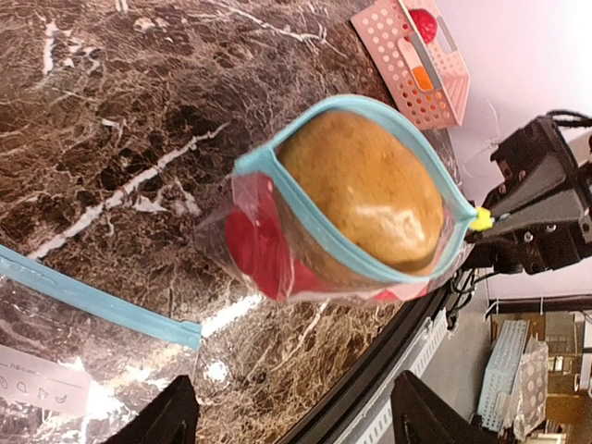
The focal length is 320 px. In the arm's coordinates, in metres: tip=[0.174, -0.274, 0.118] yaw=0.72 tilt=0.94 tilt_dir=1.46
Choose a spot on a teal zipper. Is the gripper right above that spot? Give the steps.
Teal zipper: at (17, 267)
Going straight down, the gripper lands at: (165, 339)
Offset right in the image ≈ -0.085 m
Offset up in the image ≈ 0.038 m
Image right, in the arm's axes = (cos(yaw), sin(yaw)) = (cos(0.72), sin(0.72)) = (0.752, 0.659)
Image up, in the arm's axes = (-sin(yaw), cos(yaw)) = (-0.659, 0.752)
Move = offset right × image right + offset up × image up = -0.085 × (0.752, 0.659) + 0.038 × (-0.659, 0.752) = (-0.089, -0.027) m
New position = tip + move = (0.174, -0.274) + (-0.089, -0.027) = (0.085, -0.301) m
Distance to move = √((-0.089)² + (-0.027)²) = 0.093 m
Lined up (within 0.02 m)? 0.093 ≥ 0.02, so no
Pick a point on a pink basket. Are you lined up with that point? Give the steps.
Pink basket: at (426, 78)
Going straight down, the gripper lands at: (165, 339)
Offset right in the image ≈ 0.292 m
Offset up in the image ≈ 0.283 m
Image right, in the arm's axes = (cos(yaw), sin(yaw)) = (cos(0.72), sin(0.72)) = (0.752, 0.659)
Image up, in the arm's axes = (-sin(yaw), cos(yaw)) = (-0.659, 0.752)
Move = offset right × image right + offset up × image up = 0.292 × (0.752, 0.659) + 0.283 × (-0.659, 0.752) = (0.033, 0.405) m
New position = tip + move = (0.174, -0.274) + (0.033, 0.405) = (0.207, 0.131) m
Distance to move = √(0.033² + 0.405²) = 0.406 m
Lined up (within 0.02 m)? 0.406 ≥ 0.02, so no
